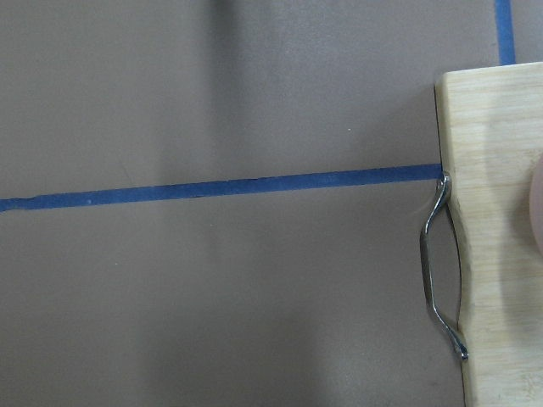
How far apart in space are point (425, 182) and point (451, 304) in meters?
0.081

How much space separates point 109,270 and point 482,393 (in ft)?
0.835

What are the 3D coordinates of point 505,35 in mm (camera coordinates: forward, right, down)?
(257, 153, -110)

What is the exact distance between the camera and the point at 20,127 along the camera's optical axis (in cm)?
28.2

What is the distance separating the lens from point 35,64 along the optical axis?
0.925ft

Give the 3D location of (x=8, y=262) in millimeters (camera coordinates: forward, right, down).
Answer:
(281, -190, 43)

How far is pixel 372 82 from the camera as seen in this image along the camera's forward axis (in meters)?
0.263

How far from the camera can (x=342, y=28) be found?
0.266 meters

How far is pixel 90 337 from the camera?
27.5 cm

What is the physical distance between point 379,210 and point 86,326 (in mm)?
219

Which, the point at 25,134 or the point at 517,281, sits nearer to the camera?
the point at 517,281

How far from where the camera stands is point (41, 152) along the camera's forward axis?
28.0 centimetres

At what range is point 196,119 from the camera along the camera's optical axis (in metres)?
0.272

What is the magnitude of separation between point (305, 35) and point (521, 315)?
22.5 centimetres

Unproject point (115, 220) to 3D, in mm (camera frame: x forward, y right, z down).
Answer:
(275, -110, 12)

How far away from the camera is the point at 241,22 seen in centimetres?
27.1

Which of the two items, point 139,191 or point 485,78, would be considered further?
point 139,191

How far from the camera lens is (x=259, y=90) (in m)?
0.269

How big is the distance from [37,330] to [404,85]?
0.307 meters

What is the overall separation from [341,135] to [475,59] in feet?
0.330
